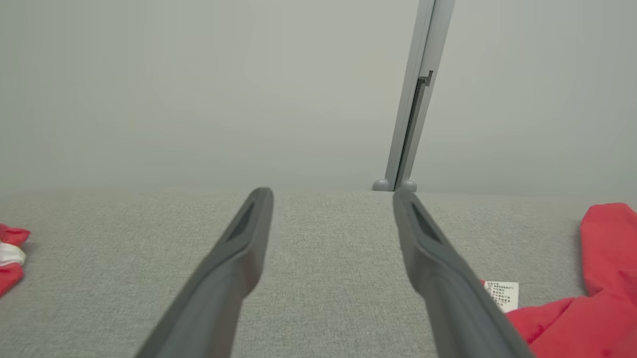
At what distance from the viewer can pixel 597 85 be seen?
2.202 ft

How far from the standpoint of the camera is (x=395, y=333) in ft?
0.784

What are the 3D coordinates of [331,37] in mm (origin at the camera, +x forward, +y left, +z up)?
(612, -25, 275)

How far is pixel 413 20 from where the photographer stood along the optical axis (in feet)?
1.974

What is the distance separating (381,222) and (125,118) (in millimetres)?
581

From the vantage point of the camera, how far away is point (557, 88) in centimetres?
67.3

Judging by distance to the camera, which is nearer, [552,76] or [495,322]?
[495,322]

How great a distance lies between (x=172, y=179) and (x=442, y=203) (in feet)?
1.921

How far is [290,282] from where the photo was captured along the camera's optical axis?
281 millimetres

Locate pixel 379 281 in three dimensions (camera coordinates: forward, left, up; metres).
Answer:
(0.286, -0.055, -0.093)

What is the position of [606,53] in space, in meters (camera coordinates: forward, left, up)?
(0.637, -0.638, 0.280)

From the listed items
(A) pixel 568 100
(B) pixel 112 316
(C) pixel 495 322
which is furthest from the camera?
(A) pixel 568 100

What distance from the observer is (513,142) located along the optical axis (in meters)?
0.735

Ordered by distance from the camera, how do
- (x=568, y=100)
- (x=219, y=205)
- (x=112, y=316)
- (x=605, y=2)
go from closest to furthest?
1. (x=112, y=316)
2. (x=219, y=205)
3. (x=605, y=2)
4. (x=568, y=100)

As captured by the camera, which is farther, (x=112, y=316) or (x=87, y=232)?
(x=87, y=232)

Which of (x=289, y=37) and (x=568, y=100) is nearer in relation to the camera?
(x=289, y=37)

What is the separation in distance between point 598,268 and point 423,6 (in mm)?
526

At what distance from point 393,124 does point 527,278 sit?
0.463 metres

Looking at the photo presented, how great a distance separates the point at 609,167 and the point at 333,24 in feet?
2.676

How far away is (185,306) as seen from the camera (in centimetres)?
6.6

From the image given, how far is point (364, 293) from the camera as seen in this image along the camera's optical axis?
0.272m

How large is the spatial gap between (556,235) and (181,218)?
44.8cm

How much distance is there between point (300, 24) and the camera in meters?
0.599
